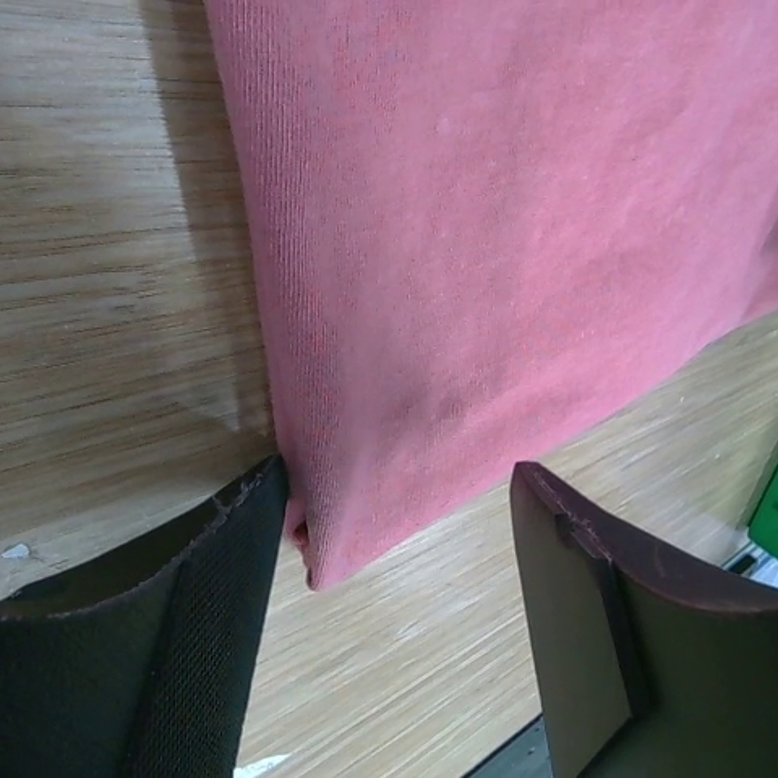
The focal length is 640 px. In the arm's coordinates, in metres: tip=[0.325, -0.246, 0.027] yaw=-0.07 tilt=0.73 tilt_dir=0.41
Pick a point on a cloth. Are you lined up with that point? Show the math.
Cloth: pixel (517, 201)
Spot straight below the gripper: (387, 461)
Error right in the image ≈ 0.038 m
Error up in the image ≈ 0.056 m
Image right, in the arm's axes = (cos(yaw), sin(yaw)) = (cos(-0.07), sin(-0.07)) = (0.998, -0.070)
Image up, in the arm's axes = (-sin(yaw), cos(yaw)) = (0.070, 0.998)
Move = error right × image right + error up × image up = 0.038 × (0.998, -0.070) + 0.056 × (0.070, 0.998) = (0.042, 0.053) m
Target = tip + move = (0.325, -0.246) + (0.042, 0.053) = (0.367, -0.193) m
Length of the move = √(0.042² + 0.053²) = 0.068 m
Lined up (within 0.02 m)? 0.068 ≥ 0.02, so no
